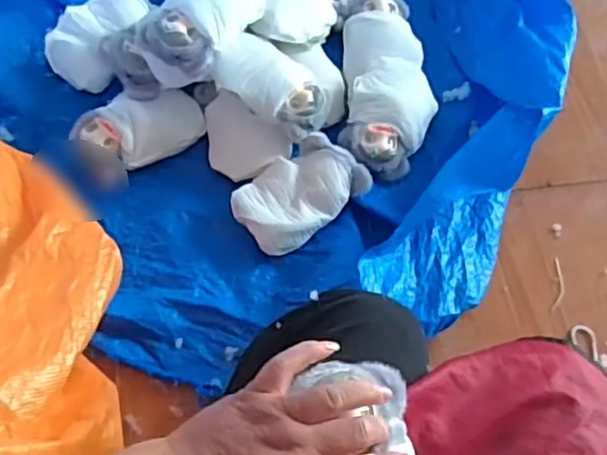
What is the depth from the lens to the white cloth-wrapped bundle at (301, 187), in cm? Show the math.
Edges: (249, 233), (349, 151)
Physical size across the view ≈ 17.9 cm
Apparent size = √((349 − 249)² + (233 − 151)²) = 129 px
Focal length ≈ 660 px
Depth = focal length × physical size / apparent size = 660 × 17.9 / 129 = 91.6 cm
